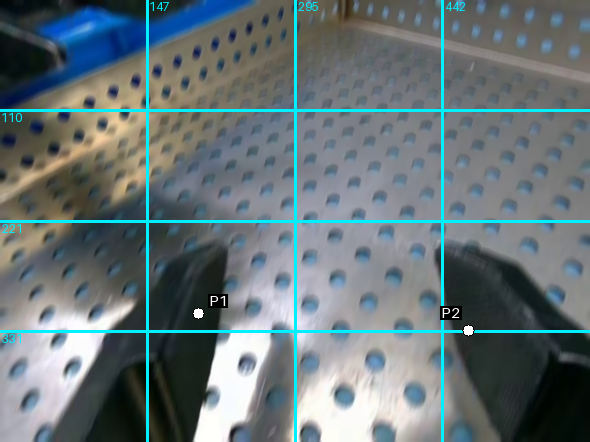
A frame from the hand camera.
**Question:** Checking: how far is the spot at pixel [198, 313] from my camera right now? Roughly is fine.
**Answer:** The depth is 8 centimetres.

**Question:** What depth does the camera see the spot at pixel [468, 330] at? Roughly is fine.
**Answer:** Approximately 8 centimetres.

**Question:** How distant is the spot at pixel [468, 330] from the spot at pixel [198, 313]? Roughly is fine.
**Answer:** They're about 6 centimetres apart.

